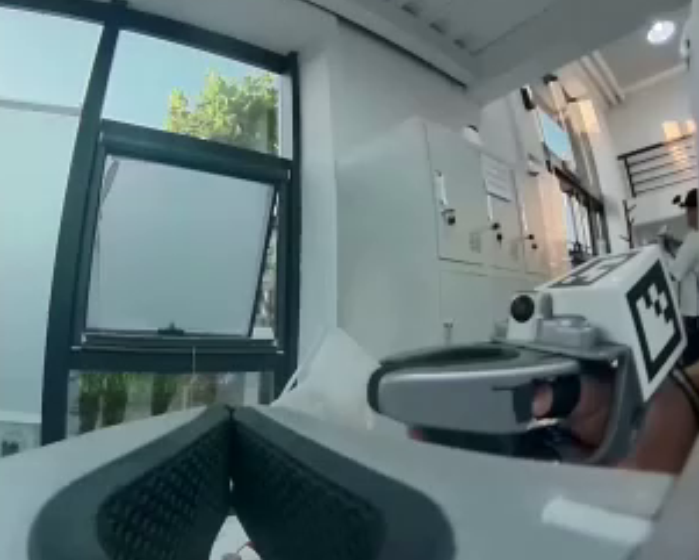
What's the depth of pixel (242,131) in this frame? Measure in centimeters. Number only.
151.0

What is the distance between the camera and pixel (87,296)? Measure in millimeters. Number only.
977

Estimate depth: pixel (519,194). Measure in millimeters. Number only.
1445

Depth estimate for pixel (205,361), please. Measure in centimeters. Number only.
124.8

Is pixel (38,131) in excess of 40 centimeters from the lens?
yep

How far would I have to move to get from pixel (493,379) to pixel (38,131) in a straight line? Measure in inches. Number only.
59.9

